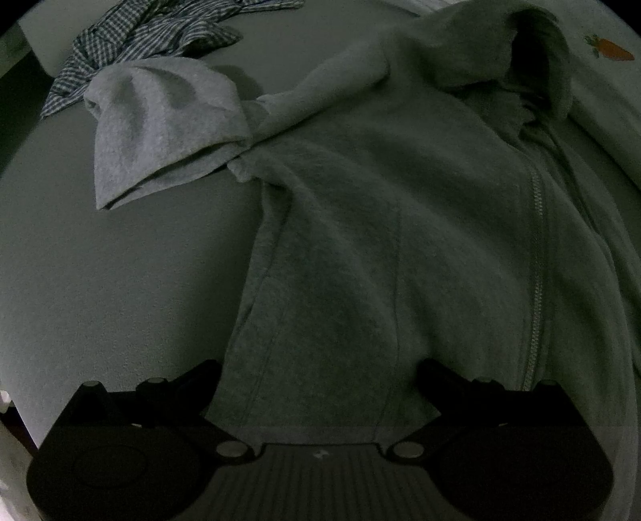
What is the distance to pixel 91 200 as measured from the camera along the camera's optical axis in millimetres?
190

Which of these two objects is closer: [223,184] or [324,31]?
[223,184]

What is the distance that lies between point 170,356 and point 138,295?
0.152 feet

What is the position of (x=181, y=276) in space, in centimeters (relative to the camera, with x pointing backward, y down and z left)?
(-17.2, -0.6, 8.3)

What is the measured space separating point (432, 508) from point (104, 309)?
0.206 meters

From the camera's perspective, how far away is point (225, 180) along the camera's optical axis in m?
0.192

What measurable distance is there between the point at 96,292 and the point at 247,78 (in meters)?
0.235

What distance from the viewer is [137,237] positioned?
0.590 ft

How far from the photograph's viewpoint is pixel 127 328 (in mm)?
161

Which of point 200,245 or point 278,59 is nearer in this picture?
point 200,245

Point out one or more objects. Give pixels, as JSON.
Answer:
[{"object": "grey zip-up fleece hoodie", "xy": [400, 224]}, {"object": "blue checked shirt", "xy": [148, 36]}]

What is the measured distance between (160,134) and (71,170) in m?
0.160

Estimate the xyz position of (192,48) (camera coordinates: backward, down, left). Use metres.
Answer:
(-0.237, -0.270, 0.140)

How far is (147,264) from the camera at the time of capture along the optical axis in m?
0.174

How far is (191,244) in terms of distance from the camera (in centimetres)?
17.9

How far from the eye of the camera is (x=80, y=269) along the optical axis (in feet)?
0.565

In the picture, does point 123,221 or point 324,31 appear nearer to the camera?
point 123,221

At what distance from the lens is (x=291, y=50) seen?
255mm
